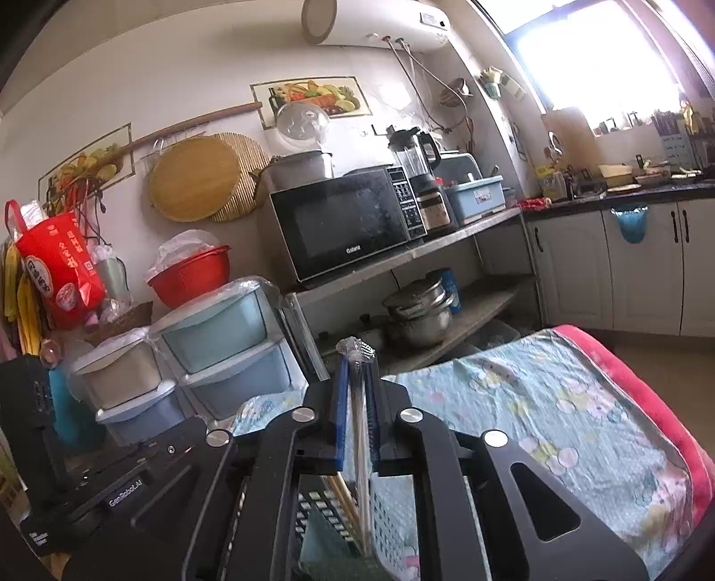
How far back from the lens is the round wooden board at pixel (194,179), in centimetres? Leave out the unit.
85.8

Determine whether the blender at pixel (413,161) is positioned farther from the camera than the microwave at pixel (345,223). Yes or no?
Yes

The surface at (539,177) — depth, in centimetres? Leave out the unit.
135.9

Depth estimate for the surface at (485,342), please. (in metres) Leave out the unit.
1.066

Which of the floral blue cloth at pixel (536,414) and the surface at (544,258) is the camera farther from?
surface at (544,258)

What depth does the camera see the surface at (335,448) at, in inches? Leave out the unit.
2.6

